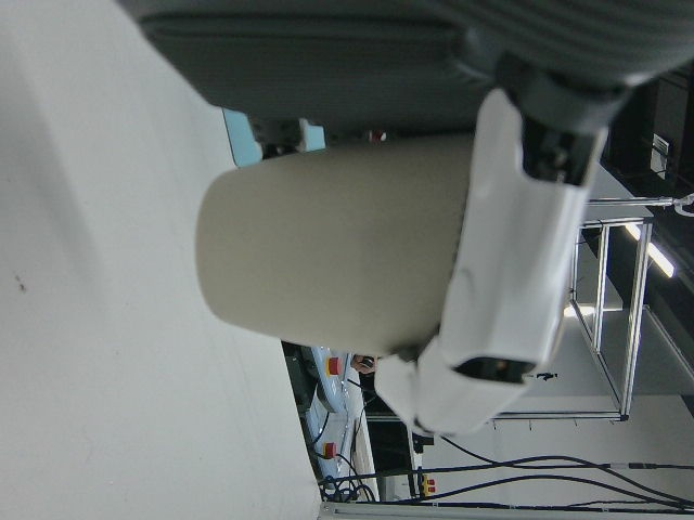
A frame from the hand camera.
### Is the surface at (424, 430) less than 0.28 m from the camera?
Yep

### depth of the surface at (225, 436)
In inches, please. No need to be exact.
19 in

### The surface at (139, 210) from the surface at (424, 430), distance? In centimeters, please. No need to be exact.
32 cm

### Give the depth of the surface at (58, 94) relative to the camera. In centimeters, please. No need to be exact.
30 cm

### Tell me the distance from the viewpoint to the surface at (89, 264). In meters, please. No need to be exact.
0.32 m

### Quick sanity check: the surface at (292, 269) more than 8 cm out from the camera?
Yep

